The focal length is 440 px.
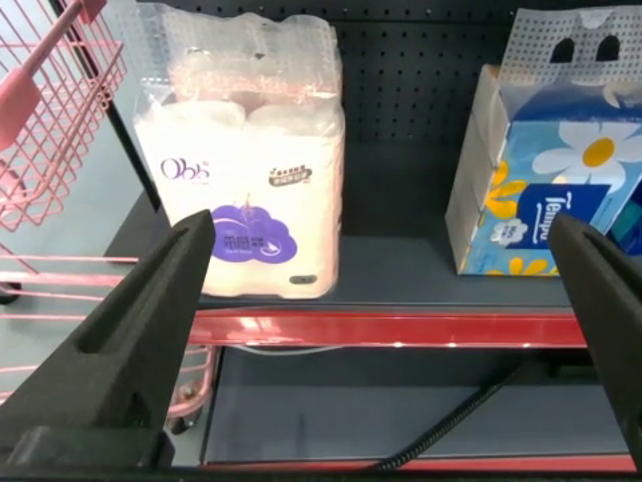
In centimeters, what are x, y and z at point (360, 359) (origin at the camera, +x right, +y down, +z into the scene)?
(7.7, 22.6, 83.4)

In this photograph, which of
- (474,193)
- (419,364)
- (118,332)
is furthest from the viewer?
(419,364)

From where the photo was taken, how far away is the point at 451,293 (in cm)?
46.2

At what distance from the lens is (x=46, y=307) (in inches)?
41.97

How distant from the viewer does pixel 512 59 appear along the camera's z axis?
34.0 centimetres

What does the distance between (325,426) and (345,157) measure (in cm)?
46.0

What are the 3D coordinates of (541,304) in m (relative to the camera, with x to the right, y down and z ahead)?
(0.233, 0.068, 0.452)

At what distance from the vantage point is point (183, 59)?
1.104ft

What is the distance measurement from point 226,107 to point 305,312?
0.710ft

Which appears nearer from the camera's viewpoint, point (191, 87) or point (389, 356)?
point (191, 87)

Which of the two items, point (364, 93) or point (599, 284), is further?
point (364, 93)

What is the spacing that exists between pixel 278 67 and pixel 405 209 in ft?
0.87

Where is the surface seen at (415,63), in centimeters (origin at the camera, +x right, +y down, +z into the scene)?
(11.8, -22.1, 54.3)

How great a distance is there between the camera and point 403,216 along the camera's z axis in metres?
0.53

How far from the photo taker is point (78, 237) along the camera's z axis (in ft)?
3.91

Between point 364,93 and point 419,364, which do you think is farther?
point 419,364

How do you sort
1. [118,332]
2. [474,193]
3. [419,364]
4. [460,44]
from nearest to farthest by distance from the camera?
[118,332], [474,193], [460,44], [419,364]

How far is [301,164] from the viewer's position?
1.120ft

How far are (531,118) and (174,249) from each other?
1.025 feet

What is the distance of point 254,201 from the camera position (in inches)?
14.45

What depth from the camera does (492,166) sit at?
1.197ft

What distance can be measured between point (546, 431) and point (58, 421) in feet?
2.84

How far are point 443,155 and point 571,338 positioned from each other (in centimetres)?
28.6
